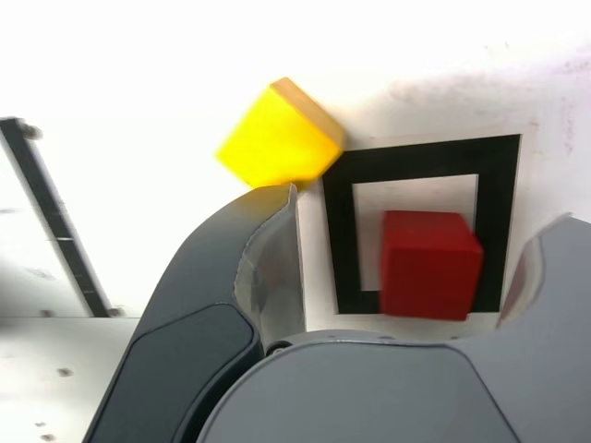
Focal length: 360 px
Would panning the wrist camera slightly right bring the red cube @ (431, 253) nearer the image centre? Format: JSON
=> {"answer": "yes"}
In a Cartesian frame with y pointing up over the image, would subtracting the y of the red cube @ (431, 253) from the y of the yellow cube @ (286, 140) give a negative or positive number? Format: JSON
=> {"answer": "positive"}
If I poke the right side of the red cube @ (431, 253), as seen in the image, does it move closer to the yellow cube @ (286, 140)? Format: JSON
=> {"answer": "yes"}
